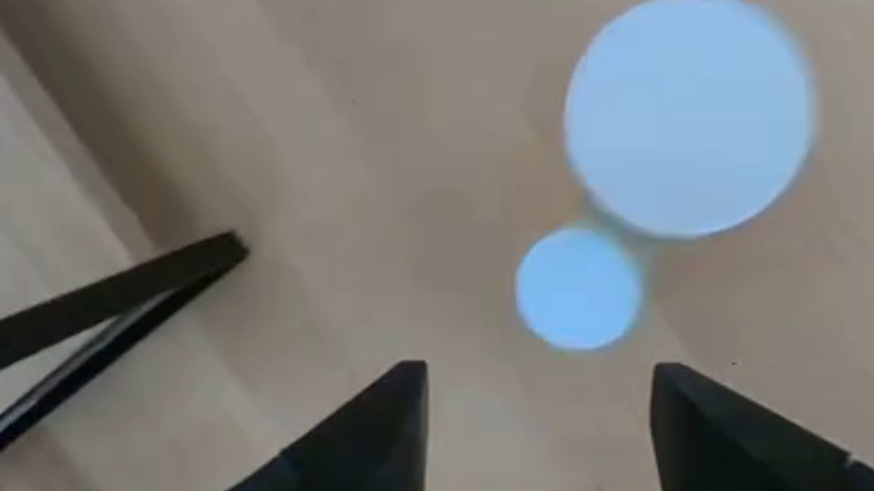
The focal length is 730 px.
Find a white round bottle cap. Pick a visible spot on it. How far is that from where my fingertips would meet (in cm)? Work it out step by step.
Where the fingertips would meet: pixel (547, 385), depth ≈ 10.9 cm
White round bottle cap: pixel (692, 100), depth ≈ 13.5 cm
Ahead = object depth - fingertip depth = 13.5 - 10.9 = 2.6 cm
Right of the fingertips ≈ 2.9 cm
Down from the fingertips ≈ -4.8 cm
Straight-line distance = √(ahead² + right² + down²) = √(2.6² + 2.9² + (-4.8)²) = 6.2 cm
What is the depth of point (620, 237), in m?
0.16
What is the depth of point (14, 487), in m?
0.32
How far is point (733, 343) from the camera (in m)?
0.21
